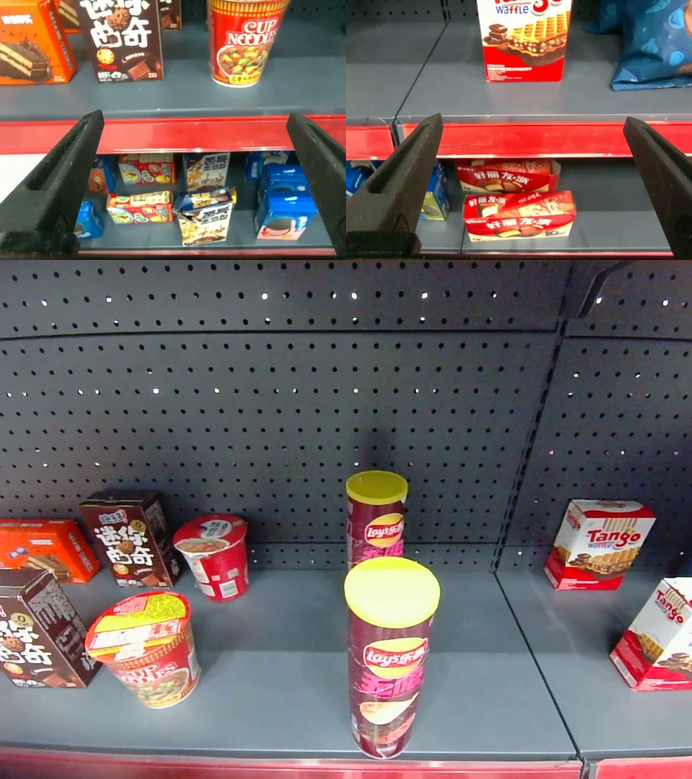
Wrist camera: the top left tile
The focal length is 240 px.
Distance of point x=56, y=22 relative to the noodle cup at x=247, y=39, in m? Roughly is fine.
Between the noodle cup at x=247, y=39 and point x=56, y=22, the distance is 0.22 metres.
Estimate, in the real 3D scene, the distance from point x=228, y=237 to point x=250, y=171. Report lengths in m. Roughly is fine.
The vector from point x=228, y=237 to point x=250, y=171 has a length of 0.19 metres.
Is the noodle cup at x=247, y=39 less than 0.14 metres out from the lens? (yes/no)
No.
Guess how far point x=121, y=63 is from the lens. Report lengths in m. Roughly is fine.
The camera sees point x=121, y=63 at a depth of 0.29 metres.
